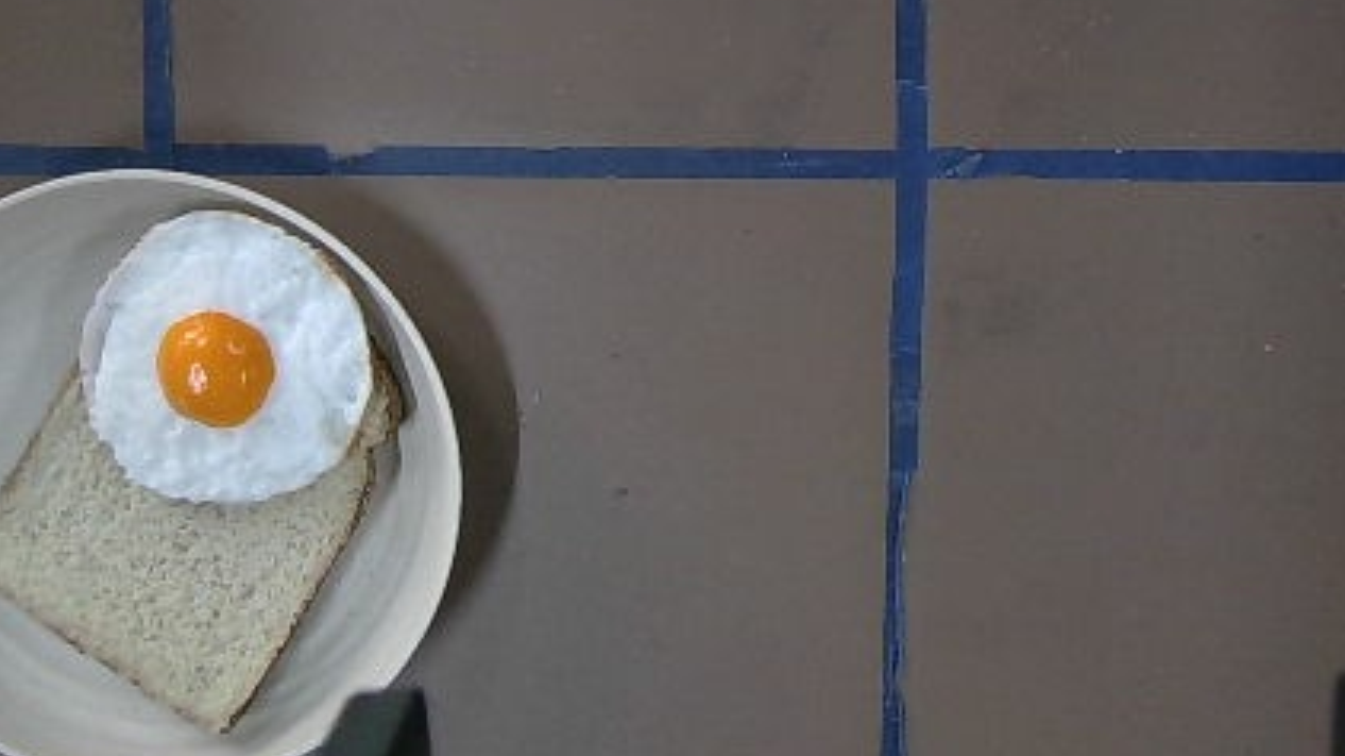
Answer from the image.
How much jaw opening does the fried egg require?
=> 9.0 centimeters.
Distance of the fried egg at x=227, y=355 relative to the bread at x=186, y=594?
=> 8.4 centimeters.
